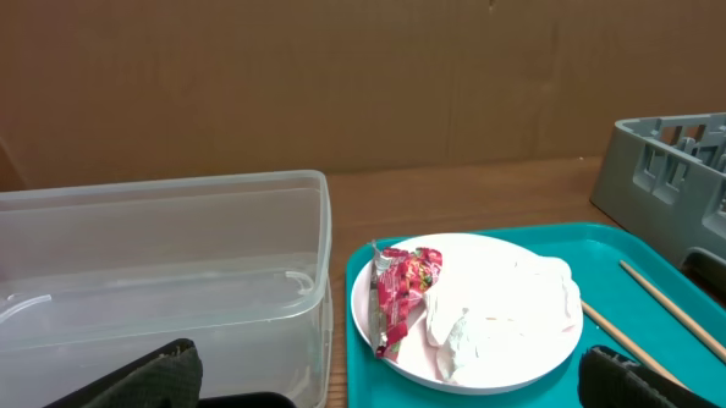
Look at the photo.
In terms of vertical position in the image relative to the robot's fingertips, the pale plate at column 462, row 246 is further up.
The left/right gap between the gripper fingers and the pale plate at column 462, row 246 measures 0.070 m to the right.
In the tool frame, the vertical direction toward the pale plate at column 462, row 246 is down.
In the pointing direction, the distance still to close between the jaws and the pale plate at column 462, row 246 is 0.276 m.
